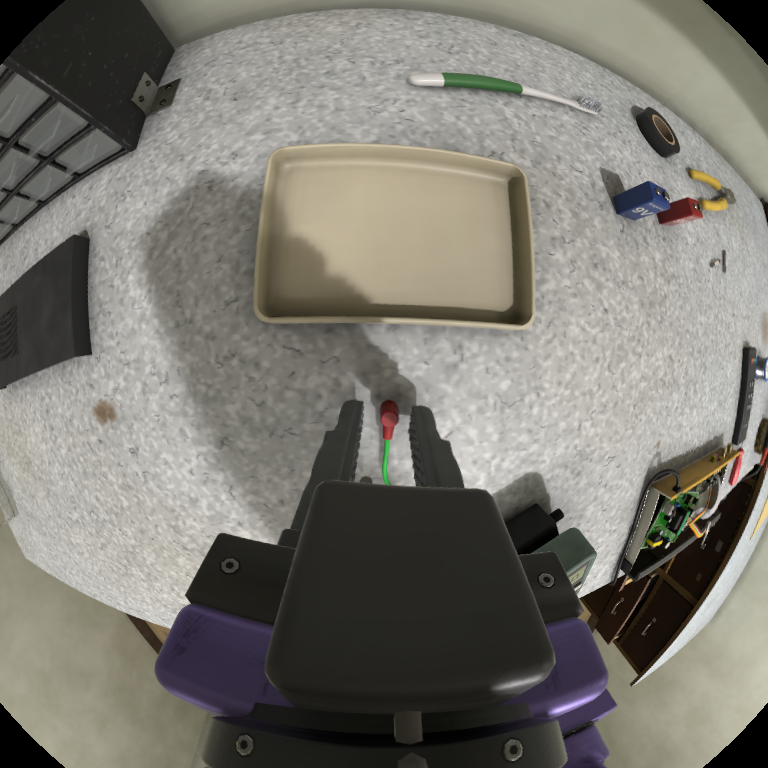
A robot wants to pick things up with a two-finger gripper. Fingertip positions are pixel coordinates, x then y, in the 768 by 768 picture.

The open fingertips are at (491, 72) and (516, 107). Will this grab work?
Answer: Yes

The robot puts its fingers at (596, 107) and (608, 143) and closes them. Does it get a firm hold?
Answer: No

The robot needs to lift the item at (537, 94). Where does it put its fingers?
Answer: [[503, 73], [522, 109]]

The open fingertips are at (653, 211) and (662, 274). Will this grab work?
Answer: No

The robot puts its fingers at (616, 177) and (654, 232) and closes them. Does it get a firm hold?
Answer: Yes

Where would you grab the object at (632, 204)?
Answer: [[632, 183], [641, 225]]

